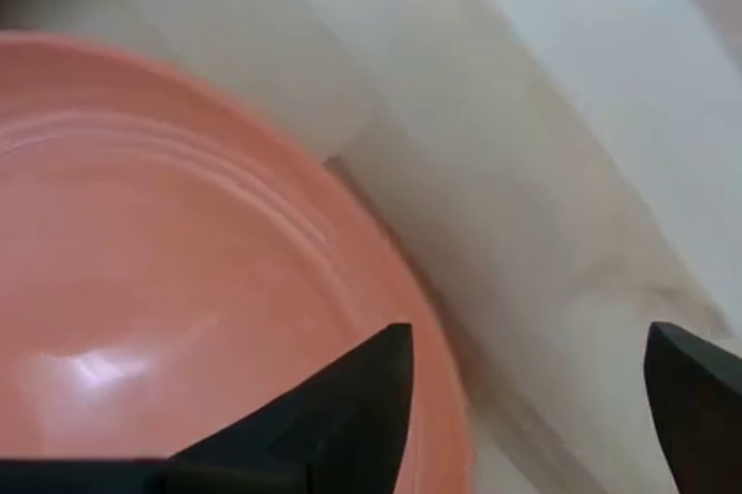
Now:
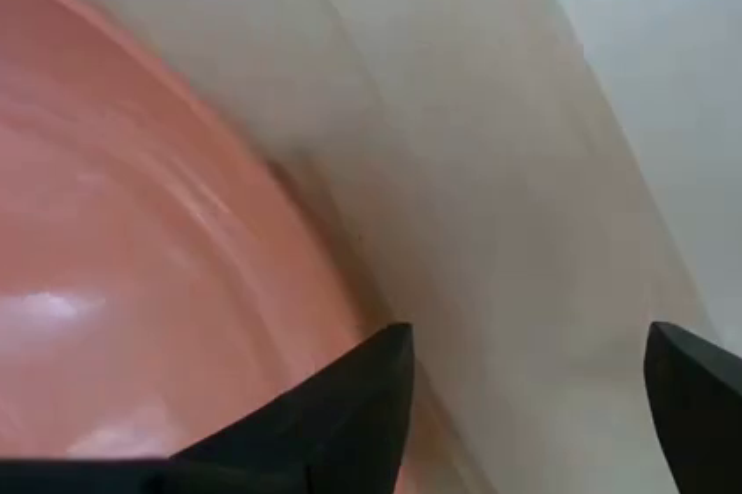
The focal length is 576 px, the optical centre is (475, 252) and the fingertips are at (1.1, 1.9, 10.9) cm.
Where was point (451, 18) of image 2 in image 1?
[428, 39]
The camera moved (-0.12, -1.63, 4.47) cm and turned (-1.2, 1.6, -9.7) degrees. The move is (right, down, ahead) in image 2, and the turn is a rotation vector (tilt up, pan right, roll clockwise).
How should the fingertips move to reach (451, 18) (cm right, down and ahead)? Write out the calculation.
Match in image 1: (428, 39)
Lens distortion: small
Corrected for the turn = (428, 39) rotated by (1.2, -1.6, 9.7) degrees = (449, 19)
Parallax in x = 449 - 451 = -2 px, too small to triangulate
Depth: about 12.9 cm
Right of the camera = (x - centre x) * depth / focal length = (451 - 475) * 12.9 / 576 = -0.5 cm
Down from the camera = (y - centre y) * depth / focal length = (18 - 252) * 12.9 / 576 = -5.2 cm
From the fingertips = (right, down, depth) - fingertips = (-0.5, -5.2, 12.9) - (1.1, 1.9, 10.9) = (-1.6, -7.1, 2.0) cm
Between the fingers? no
